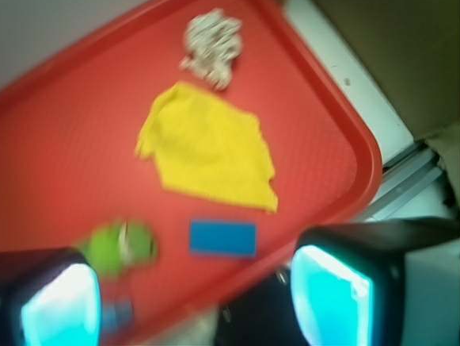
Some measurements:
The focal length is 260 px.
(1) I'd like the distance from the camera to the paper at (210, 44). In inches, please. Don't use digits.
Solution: Eleven inches.
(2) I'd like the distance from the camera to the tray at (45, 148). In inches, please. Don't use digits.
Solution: Twelve inches.
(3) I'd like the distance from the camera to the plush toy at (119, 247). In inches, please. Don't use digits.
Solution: Ten inches.
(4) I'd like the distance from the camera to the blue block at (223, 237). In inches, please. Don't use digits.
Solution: Ten inches.
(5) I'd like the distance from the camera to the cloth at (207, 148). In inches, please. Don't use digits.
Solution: Eleven inches.
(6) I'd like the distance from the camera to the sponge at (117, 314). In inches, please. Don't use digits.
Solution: Ten inches.
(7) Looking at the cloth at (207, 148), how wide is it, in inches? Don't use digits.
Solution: Four inches.
